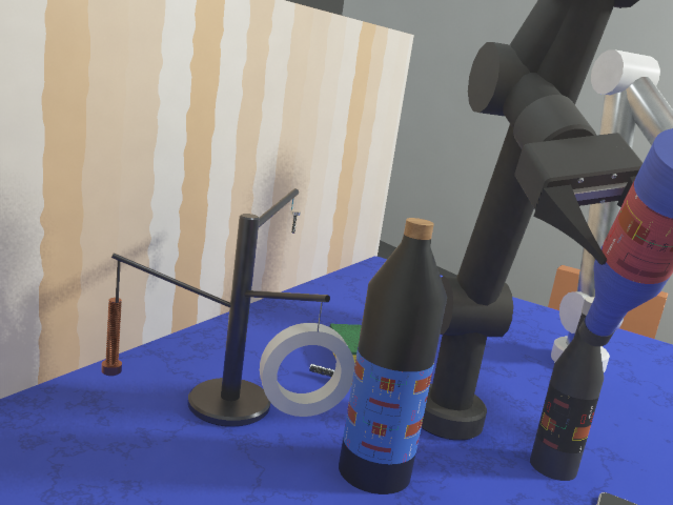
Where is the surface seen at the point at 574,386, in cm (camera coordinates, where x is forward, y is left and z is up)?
(79.3, -28.8, -16.2)

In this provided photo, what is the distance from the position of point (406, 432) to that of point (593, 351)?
253mm

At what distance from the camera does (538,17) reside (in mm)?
679

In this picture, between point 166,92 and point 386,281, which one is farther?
point 166,92

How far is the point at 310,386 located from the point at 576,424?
1.218 feet

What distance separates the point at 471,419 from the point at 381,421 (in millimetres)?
206

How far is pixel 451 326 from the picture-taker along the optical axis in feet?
2.759

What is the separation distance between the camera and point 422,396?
2.390 ft

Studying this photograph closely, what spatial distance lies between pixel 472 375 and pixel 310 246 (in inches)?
23.33

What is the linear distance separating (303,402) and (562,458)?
0.333 metres

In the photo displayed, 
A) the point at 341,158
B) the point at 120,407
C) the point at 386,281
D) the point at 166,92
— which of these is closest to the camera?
the point at 386,281

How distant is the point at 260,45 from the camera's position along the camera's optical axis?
107.7 cm

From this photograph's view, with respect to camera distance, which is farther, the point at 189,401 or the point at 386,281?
the point at 189,401

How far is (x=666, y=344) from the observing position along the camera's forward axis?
1362 millimetres

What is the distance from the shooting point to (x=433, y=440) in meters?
0.875

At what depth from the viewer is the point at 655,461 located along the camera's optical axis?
2.967 ft

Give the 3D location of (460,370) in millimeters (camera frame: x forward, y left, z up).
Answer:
(873, -164, -157)

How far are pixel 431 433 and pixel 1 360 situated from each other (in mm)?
559

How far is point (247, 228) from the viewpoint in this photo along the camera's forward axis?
804mm

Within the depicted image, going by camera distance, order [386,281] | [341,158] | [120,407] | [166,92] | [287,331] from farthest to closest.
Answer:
[341,158], [166,92], [120,407], [287,331], [386,281]

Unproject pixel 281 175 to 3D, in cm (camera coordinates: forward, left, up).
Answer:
(122.8, 10.3, 14.5)

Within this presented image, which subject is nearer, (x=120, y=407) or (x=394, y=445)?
(x=394, y=445)

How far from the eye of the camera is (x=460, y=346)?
0.865 m
